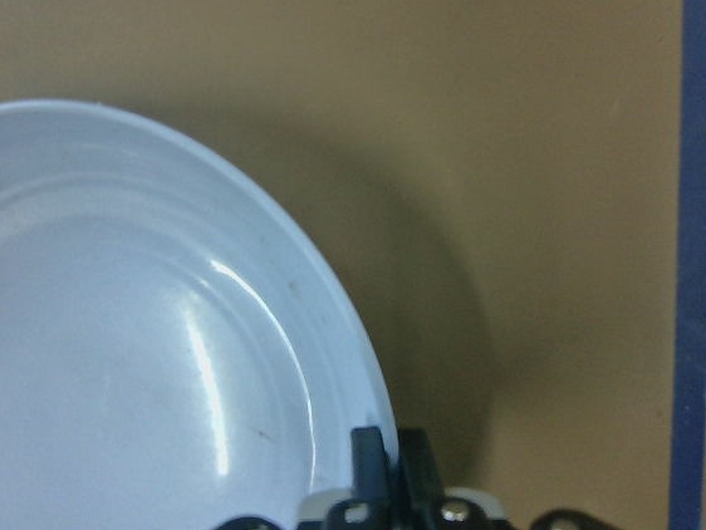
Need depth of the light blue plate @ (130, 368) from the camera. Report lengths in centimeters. That's 18.2 centimeters.
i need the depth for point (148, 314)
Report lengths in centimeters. 17.9 centimeters, roughly.
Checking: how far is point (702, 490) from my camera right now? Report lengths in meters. Approximately 0.177 meters.
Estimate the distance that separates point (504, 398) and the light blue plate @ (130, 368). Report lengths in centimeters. Estimated: 11.7 centimeters.
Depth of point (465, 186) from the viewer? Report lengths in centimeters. It's about 17.4 centimeters away.
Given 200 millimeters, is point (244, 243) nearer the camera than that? Yes.
